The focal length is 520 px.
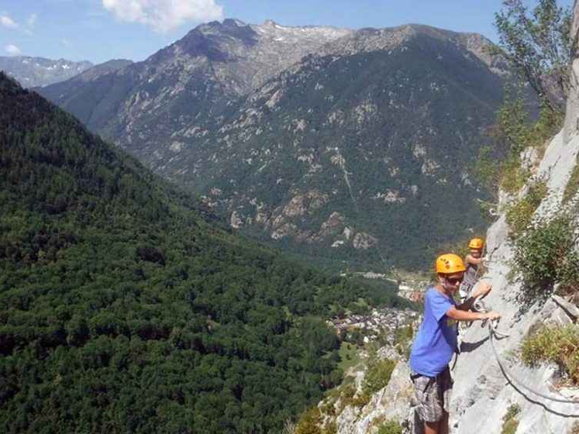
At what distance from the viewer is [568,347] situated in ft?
28.7

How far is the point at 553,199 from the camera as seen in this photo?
14.4 m

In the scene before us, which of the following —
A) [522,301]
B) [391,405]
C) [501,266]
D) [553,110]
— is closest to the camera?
[522,301]

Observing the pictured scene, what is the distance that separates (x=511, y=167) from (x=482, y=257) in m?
10.6

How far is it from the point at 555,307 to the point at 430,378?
9.53 feet

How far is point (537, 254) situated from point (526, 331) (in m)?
1.59

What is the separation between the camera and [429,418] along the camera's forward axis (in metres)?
10.0

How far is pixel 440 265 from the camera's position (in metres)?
9.33

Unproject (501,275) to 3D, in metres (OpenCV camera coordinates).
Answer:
(5.59, 1.54, 13.83)

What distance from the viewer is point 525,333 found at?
412 inches

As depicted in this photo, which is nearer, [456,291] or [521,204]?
[456,291]

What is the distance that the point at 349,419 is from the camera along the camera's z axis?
22.6 meters

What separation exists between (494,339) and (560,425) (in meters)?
3.50

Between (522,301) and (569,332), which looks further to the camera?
(522,301)

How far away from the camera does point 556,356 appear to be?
348 inches

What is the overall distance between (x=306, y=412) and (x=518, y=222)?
67.5 ft

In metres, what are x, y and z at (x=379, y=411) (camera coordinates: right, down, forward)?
(3.23, 6.99, 18.77)

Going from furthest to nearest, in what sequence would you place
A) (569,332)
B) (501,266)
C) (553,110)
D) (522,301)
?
(553,110)
(501,266)
(522,301)
(569,332)

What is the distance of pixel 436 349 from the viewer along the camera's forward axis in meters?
9.57

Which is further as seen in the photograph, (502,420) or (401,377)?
(401,377)

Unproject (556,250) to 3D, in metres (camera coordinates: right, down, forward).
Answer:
(5.40, 0.68, 10.61)

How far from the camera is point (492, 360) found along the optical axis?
10.8 meters

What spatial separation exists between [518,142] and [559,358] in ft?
77.9
